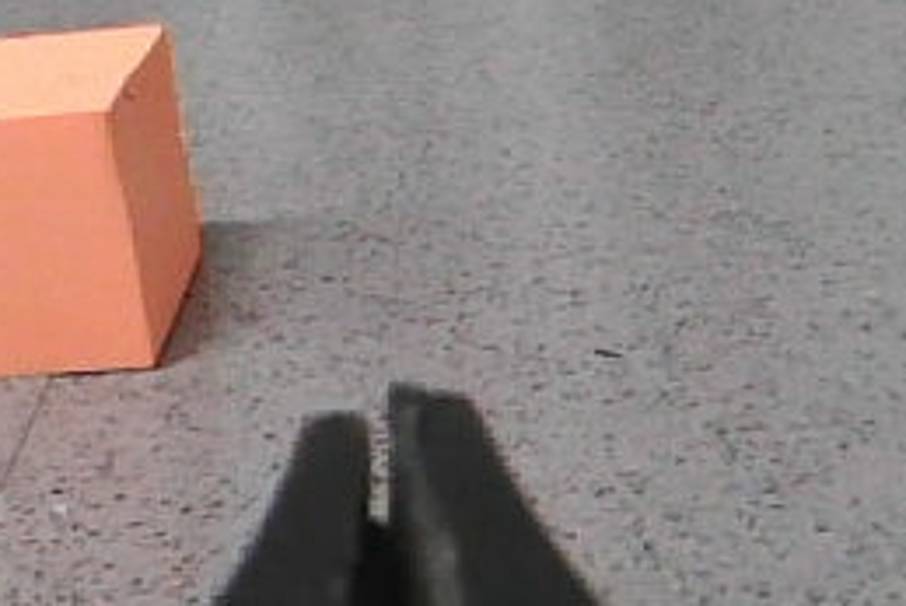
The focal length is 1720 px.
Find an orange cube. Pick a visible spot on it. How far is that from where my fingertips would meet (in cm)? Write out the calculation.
Where the fingertips would meet: pixel (403, 534), depth ≈ 11.7 cm
Orange cube: pixel (22, 201), depth ≈ 37.3 cm
Ahead = object depth - fingertip depth = 37.3 - 11.7 = 25.6 cm
Right of the fingertips ≈ -7.6 cm
Down from the fingertips ≈ -0.2 cm
Distance = √(ahead² + right² + down²) = √(25.6² + (-7.6)² + (-0.2)²) = 26.7 cm
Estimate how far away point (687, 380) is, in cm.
35.3
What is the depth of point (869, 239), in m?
0.41
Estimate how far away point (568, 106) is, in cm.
51.2
